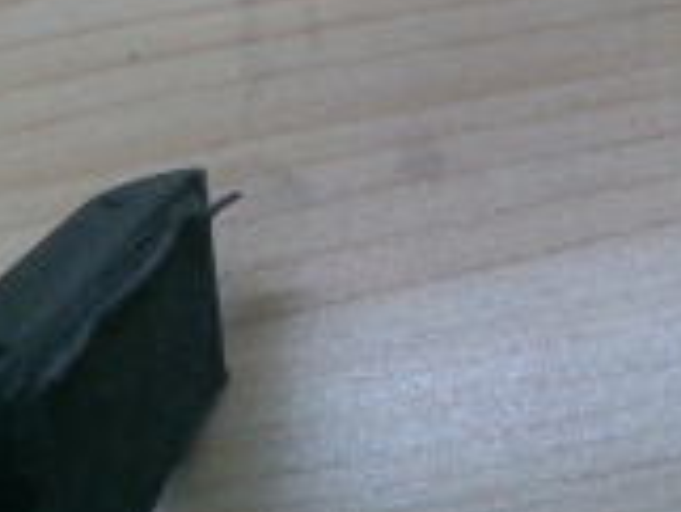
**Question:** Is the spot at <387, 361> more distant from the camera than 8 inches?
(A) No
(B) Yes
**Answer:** (A)

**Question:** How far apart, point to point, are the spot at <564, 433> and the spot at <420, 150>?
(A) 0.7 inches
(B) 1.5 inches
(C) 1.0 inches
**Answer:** (B)

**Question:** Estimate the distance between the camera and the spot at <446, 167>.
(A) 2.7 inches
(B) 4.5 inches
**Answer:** (B)

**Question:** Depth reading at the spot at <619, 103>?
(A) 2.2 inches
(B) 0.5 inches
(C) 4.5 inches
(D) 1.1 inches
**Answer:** (C)

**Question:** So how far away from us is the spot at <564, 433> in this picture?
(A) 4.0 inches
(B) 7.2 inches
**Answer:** (A)

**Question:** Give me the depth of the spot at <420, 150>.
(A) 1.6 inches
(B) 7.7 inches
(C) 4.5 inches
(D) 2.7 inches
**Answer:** (C)

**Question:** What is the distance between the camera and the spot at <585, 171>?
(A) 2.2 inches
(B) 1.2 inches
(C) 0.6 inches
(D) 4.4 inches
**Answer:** (D)

